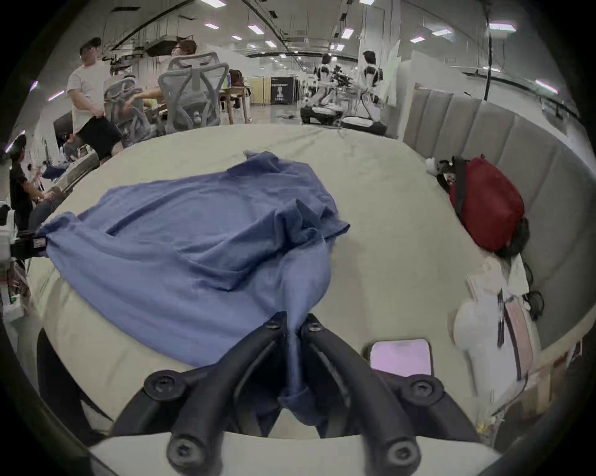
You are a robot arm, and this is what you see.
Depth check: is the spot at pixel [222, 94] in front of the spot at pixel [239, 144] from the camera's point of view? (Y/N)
N
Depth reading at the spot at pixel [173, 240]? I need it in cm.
Relative to the camera, the spot at pixel [173, 240] sits at a depth of 20.6 cm.
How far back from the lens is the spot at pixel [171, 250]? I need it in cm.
Along the camera's viewing axis, the spot at pixel [171, 250] is 19.0 cm out.
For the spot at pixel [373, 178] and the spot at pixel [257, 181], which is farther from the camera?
Of the spot at pixel [373, 178] and the spot at pixel [257, 181], the more distant from the viewpoint is the spot at pixel [373, 178].
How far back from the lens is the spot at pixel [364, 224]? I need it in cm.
The estimated depth of the spot at pixel [364, 224] from the camera is 27.4 cm.
